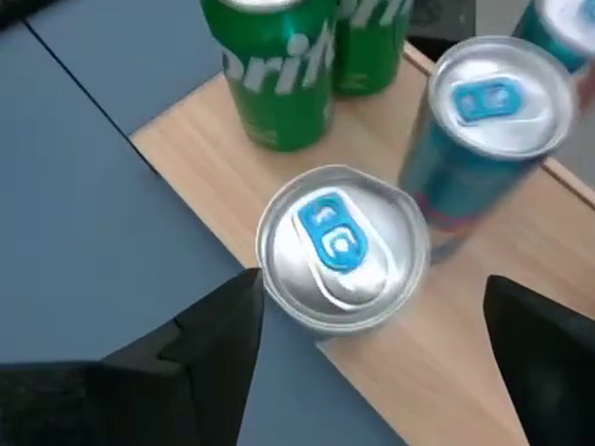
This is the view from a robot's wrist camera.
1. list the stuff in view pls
Green cans, blue cans with silver tops, a light wooden surface, blue-grey panels and dark gripper fingers.
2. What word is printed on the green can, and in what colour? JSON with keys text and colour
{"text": "Sprite", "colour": "white"}
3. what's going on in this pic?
A dark two-fingered gripper is positioned around a silver-topped can near the edge of a light wooden surface, with more drink cans behind it.
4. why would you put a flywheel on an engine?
It stores rotational energy to smooth out the uneven power pulses.
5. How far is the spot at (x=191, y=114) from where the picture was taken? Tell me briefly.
From the viewpoint of this photo, the spot at (x=191, y=114) is 300 mm away.
